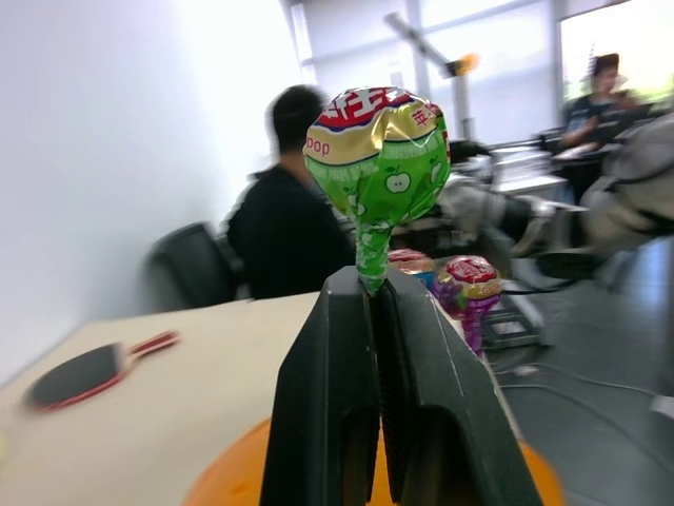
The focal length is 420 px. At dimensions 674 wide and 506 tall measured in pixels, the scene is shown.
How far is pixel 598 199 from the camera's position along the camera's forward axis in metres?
0.416

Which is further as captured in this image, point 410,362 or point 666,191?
point 666,191

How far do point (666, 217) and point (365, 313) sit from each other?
1.359 feet

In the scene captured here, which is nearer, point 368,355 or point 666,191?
point 368,355

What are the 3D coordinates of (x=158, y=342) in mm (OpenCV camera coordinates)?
(-330, 163, 760)

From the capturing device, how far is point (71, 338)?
0.858 metres

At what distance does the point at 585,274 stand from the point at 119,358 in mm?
720

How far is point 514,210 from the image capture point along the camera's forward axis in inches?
17.62

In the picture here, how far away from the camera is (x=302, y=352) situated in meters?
0.066

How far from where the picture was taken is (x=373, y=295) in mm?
84

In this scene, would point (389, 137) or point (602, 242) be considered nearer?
point (389, 137)

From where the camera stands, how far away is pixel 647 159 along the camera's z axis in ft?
1.218

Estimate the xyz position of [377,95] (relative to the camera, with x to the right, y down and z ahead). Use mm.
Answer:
(8, -31, 81)

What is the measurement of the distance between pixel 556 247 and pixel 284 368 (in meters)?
0.443

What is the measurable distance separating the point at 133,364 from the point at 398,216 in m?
0.742

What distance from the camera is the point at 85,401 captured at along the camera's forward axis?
0.619 metres

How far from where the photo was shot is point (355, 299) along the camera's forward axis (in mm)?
76

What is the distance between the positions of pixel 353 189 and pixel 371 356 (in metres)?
0.032

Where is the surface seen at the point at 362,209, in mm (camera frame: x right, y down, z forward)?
(5, -9, 79)

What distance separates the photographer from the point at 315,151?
8.5cm

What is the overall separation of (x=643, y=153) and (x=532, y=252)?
13.5cm
